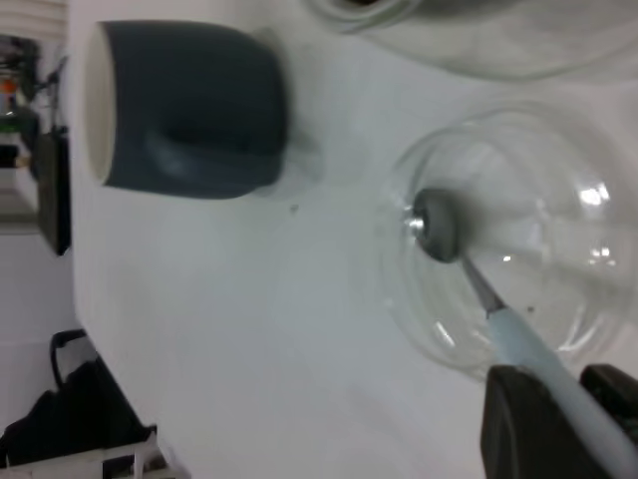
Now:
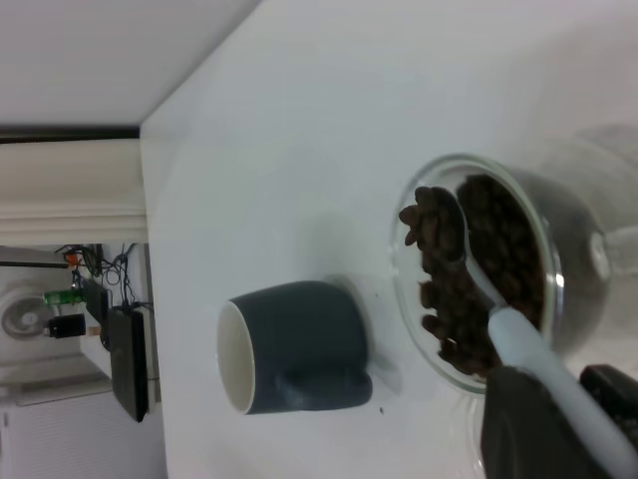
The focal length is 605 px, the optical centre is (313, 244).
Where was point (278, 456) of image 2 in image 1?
[177, 276]
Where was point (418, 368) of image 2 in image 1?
[346, 143]
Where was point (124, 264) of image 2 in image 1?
[55, 84]
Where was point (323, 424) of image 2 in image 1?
[226, 233]
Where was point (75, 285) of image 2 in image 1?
[10, 114]
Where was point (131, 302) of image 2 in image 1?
[59, 127]
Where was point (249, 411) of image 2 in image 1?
[110, 179]
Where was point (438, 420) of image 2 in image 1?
[361, 212]
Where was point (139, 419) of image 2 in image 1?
[59, 253]
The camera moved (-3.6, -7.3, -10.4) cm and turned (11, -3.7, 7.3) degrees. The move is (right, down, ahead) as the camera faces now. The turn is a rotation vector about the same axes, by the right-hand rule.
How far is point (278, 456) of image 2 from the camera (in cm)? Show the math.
In image 1: (177, 276)
Lens distortion: small
Without the rotation = (177, 276) rotated by (-11, 3.7, -7.3) degrees = (227, 409)
Shift in x = 227 - 278 = -51 px
Pixels from centre = 227 - 313 = -86 px
Depth = (focal length · move right - pixels from centre · move ahead) / shift = (605 · (-3.6) - (-86) · (-10.4)) / (-51) = (-2178 - 894.4) / (-51) = -3072.4 / (-51) = 60.2 cm
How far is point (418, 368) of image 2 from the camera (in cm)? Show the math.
In image 1: (346, 143)
Lens distortion: small
Without the rotation = (346, 143) rotated by (-11, 3.7, -7.3) degrees = (379, 254)
Shift in y = 254 - 368 = -114 px
Pixels from centre = 254 - 244 = 10 px
Depth = (focal length · move down - pixels from centre · move ahead) / shift = (605 · (-7.3) - 10 · (-10.4)) / (-114) = (-4416.5 - (-104)) / (-114) = -4312.5 / (-114) = 37.8 cm
